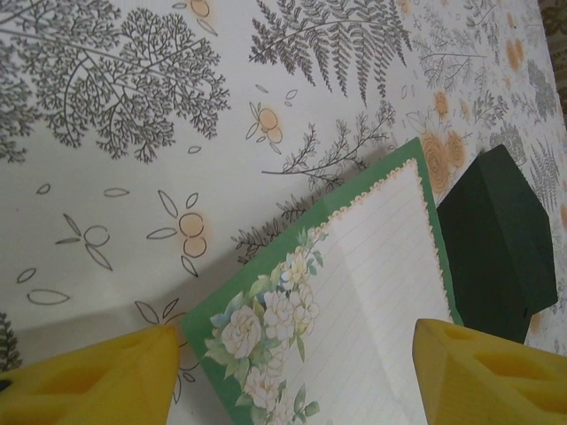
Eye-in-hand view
[request] How far away does pixel (343,339) sit from the point where this was shot?
[reply] About 6.1 in.
[request] Estimate depth: the letter seen at (354,292).
[reply] About 6.5 in.
[request] In this image, is pixel (275,374) over 2 in away from the camera?
[reply] Yes.
